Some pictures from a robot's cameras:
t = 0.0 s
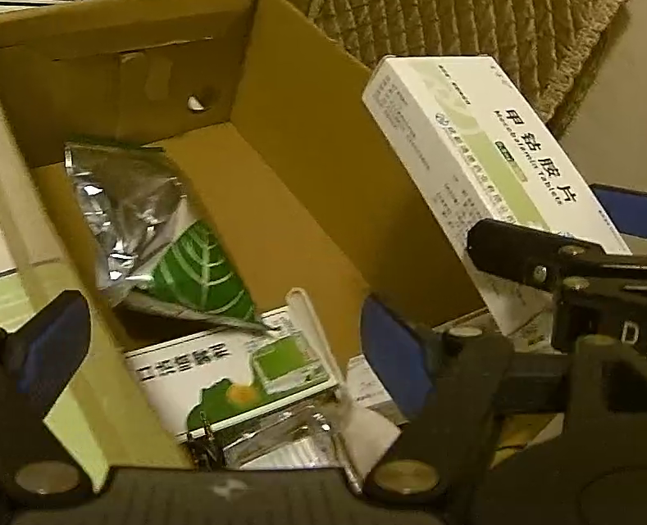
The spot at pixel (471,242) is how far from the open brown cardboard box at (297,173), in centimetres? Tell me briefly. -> Straight line: 24.6 centimeters.
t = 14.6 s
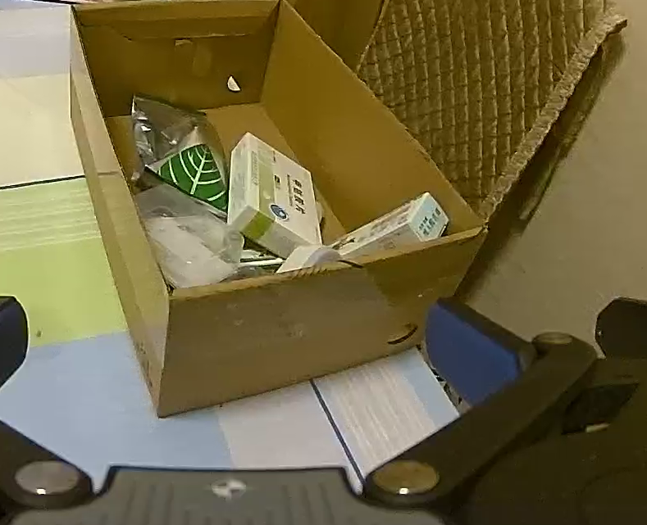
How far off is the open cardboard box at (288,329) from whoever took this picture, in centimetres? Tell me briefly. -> It's 35.6 centimeters away.
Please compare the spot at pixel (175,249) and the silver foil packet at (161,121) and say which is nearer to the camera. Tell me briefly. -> Pretty sure it's the spot at pixel (175,249).
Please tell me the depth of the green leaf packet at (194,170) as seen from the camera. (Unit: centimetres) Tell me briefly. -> Depth: 46.4 centimeters.
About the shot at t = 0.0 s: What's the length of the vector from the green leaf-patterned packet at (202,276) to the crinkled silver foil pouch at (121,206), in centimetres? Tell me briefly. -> Somewhere around 6.9 centimeters.
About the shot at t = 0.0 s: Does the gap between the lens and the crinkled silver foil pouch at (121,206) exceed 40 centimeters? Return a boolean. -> false
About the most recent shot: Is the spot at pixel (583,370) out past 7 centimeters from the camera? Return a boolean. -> true
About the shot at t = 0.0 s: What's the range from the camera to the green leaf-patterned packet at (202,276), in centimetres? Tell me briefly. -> Looks like 30.8 centimeters.
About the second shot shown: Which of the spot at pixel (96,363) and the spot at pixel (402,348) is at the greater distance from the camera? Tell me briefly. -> the spot at pixel (402,348)
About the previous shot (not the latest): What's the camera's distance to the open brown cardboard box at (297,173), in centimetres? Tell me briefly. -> The open brown cardboard box at (297,173) sits about 42.0 centimeters away.
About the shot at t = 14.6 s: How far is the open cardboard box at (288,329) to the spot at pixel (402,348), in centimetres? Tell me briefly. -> Roughly 13.6 centimeters.
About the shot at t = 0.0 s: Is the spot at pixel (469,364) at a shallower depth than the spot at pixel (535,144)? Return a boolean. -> true
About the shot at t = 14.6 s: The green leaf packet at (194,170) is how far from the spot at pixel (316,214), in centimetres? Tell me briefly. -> Somewhere around 10.5 centimeters.
